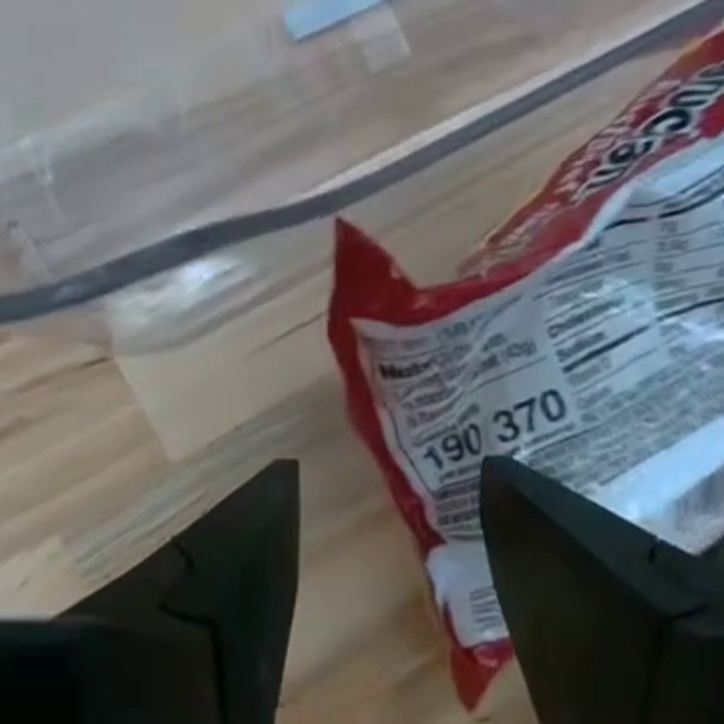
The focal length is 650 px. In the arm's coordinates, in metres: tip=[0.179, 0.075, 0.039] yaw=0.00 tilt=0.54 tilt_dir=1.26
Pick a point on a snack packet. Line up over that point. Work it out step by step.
Snack packet: at (638, 348)
Where the gripper would land: (381, 481)
Offset right in the image: about 0.044 m
Offset up in the image: about 0.023 m
Image right, in the arm's axes = (cos(yaw), sin(yaw)) = (cos(0.00), sin(0.00)) = (1.000, 0.000)
Image up, in the arm's axes = (-sin(yaw), cos(yaw)) = (0.000, 1.000)
Move = offset right * image right + offset up * image up = 0.044 * (1.000, 0.000) + 0.023 * (0.000, 1.000) = (0.044, 0.023) m
Goal = tip + move = (0.179, 0.075) + (0.044, 0.023) = (0.223, 0.098) m
Distance to move = sqrt(0.044^2 + 0.023^2) = 0.050 m
Lined up before the move (within 0.02 m)? 0.050 >= 0.02, so no
